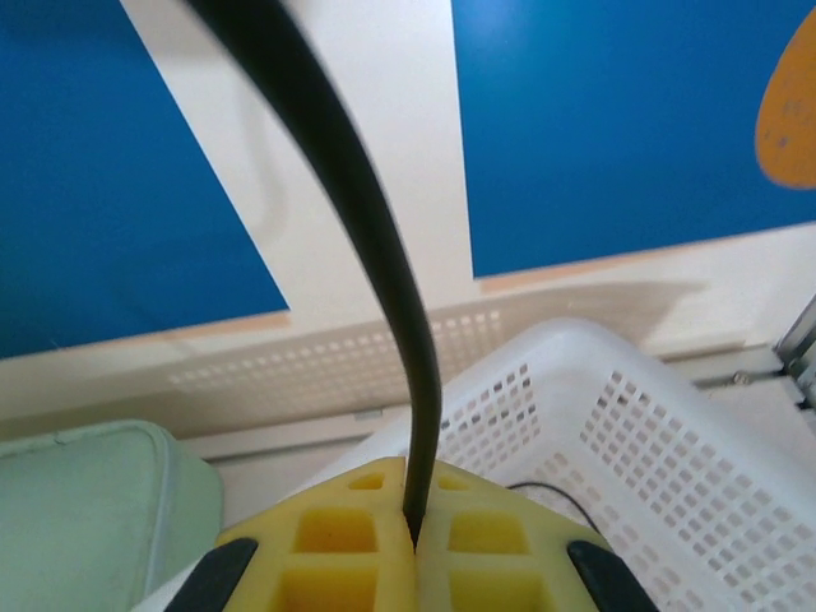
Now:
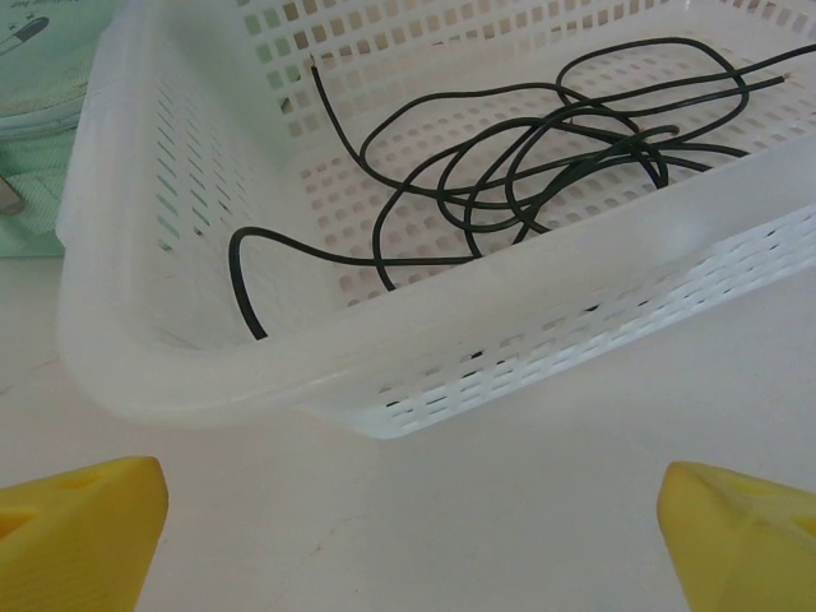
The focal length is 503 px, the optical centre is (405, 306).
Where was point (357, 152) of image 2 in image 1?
out of view
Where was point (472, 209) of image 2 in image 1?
out of view
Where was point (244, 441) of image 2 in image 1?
out of view
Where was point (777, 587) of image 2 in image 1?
on the gripper
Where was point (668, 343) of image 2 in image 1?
out of view
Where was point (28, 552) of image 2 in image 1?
on the gripper
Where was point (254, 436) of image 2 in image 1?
out of view
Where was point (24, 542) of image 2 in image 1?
on the gripper
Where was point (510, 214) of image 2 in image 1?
out of view
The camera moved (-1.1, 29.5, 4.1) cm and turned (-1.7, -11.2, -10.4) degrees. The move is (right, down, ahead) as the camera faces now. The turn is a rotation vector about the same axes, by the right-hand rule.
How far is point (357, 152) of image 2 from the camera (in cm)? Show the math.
Match in image 1: out of view, so can't triangulate
Depth ≈ 28.5 cm
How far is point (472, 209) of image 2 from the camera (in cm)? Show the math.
Match in image 1: out of view, so can't triangulate
Depth ≈ 23.7 cm
